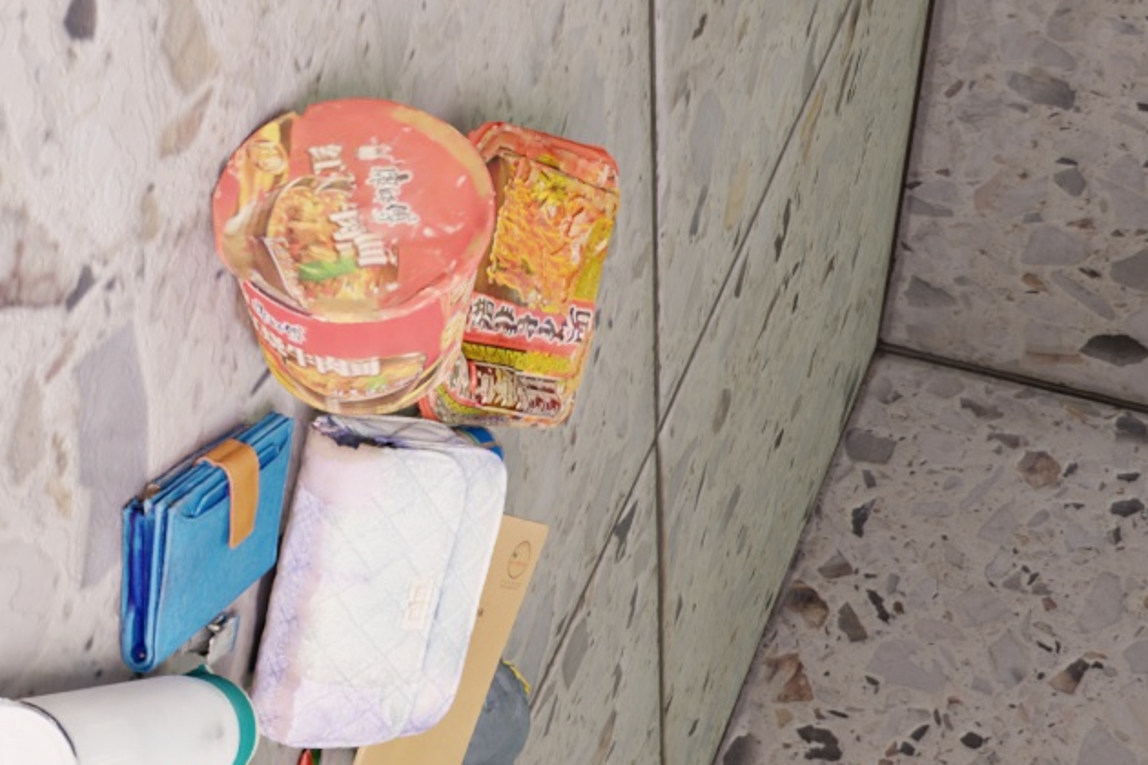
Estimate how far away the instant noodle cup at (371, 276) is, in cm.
85.3
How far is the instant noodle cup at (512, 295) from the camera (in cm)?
106.7
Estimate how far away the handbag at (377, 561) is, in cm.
99.2
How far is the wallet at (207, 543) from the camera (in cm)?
88.6
